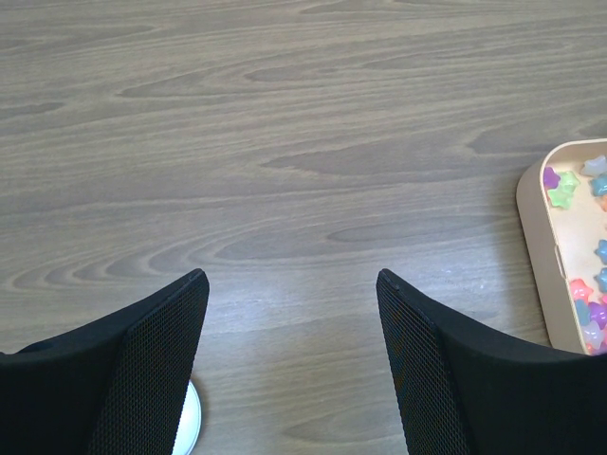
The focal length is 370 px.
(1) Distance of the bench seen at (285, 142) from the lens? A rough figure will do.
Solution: 338mm
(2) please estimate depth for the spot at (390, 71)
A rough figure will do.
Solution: 358mm
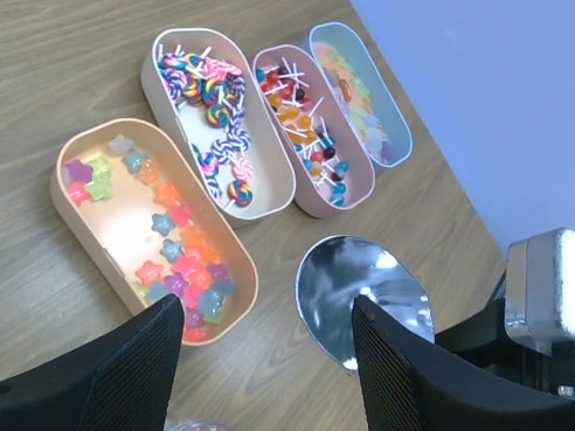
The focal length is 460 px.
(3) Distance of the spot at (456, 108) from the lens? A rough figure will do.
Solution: 702mm
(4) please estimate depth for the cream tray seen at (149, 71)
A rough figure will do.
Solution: 411mm
